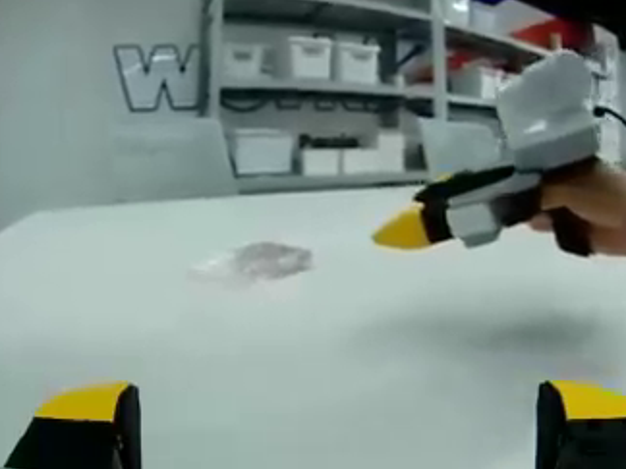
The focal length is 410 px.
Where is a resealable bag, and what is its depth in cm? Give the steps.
Location: (256, 263)
Opposite edges: (194, 273), (312, 252)
Apparent size = √((312 − 194)² + (273 − 252)²) = 120 px
Actual size ≈ 13.9 cm
Depth = focal length × actual size ÷ apparent size = 410 × 13.9 ÷ 120 = 47.5 cm
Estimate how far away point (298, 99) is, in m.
3.038
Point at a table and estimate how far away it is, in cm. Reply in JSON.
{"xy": [348, 383], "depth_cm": 23.2}
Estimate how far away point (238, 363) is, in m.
0.252
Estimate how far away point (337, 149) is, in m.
2.798
